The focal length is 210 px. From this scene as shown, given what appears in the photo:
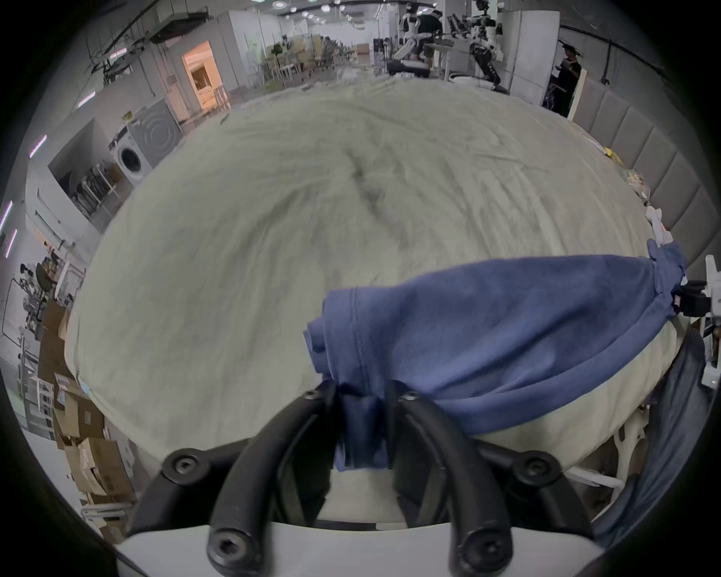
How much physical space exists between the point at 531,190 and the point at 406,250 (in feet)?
0.75

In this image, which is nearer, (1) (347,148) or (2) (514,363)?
(2) (514,363)

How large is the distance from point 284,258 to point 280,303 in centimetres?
4.6

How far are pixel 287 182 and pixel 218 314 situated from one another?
18.5 centimetres

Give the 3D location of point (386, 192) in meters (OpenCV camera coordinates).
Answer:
(0.029, -0.108, 0.223)

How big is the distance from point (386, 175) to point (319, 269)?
5.79 inches

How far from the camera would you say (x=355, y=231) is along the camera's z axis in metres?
0.20

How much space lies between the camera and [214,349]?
0.16 meters

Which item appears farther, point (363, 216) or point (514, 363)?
point (363, 216)

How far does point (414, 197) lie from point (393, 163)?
0.240 feet

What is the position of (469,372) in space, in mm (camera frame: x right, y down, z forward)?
(67, 52, 115)

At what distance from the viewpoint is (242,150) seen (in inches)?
12.93

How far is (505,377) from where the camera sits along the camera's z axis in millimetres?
116

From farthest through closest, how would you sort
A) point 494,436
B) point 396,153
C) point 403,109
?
point 403,109 → point 396,153 → point 494,436

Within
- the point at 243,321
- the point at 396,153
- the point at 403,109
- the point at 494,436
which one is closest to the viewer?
the point at 494,436

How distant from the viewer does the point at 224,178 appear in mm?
284

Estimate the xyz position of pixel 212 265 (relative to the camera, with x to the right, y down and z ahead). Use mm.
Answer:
(-163, -26, 198)

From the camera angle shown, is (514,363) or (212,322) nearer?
(514,363)

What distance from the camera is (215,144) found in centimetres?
39.1

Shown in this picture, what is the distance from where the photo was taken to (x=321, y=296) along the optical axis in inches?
6.78

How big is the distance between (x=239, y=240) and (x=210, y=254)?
0.132ft

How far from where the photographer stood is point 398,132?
292 mm

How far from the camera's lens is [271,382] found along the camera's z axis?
5.68 inches
